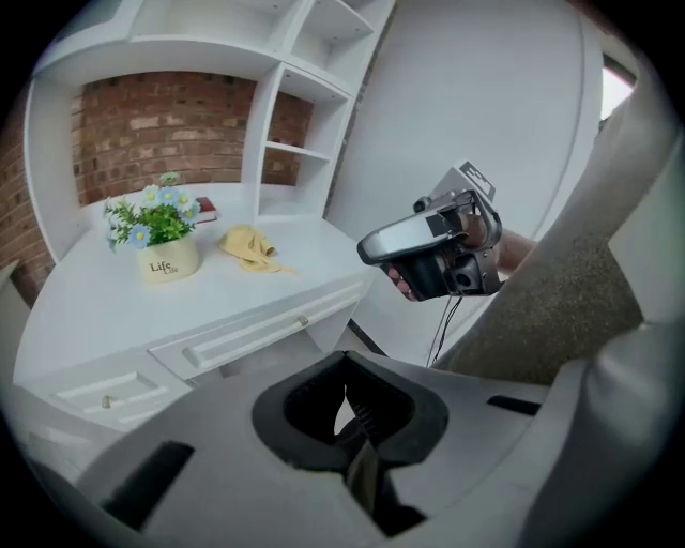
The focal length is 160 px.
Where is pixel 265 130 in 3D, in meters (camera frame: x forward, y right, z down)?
(0.346, -0.226, -0.410)

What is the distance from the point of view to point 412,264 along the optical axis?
16.9cm

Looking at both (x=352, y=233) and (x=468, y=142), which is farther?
(x=352, y=233)

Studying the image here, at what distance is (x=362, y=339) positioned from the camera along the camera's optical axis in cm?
114.5

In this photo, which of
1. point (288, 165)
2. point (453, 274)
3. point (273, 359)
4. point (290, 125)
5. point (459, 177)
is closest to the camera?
point (459, 177)

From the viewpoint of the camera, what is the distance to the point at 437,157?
0.573 meters

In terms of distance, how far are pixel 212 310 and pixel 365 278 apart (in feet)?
1.364

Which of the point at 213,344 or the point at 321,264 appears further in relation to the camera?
the point at 321,264

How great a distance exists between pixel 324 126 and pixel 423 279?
2.337ft

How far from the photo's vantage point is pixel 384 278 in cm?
90.7

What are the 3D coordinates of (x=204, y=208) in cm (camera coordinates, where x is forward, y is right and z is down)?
(40.7, -45.2, -20.9)

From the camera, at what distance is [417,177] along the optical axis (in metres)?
0.659

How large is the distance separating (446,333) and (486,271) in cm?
76.8

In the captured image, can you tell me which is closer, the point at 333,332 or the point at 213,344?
the point at 213,344

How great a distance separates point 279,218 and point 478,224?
59.6 cm

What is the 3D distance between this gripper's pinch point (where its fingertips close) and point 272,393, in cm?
6.6

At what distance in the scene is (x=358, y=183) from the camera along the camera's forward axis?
89.0 cm

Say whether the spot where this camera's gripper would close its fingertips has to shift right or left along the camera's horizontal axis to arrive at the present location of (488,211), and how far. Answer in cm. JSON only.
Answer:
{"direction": "right", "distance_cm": 13.5}

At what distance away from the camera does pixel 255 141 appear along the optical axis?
1.297 feet

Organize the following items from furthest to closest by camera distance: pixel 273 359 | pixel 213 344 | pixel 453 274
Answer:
pixel 273 359
pixel 213 344
pixel 453 274

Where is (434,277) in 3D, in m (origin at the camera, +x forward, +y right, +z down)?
(0.174, 0.103, 0.006)

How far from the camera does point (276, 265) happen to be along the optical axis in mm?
349

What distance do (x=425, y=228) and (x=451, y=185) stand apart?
0.243 feet

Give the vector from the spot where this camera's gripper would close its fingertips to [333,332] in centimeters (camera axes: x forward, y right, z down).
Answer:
(72.7, -6.9, 26.7)

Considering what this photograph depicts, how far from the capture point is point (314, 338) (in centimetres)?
101.7

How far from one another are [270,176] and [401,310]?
1.010m

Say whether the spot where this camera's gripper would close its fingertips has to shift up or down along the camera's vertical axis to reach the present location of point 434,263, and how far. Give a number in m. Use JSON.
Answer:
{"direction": "up", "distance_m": 0.064}
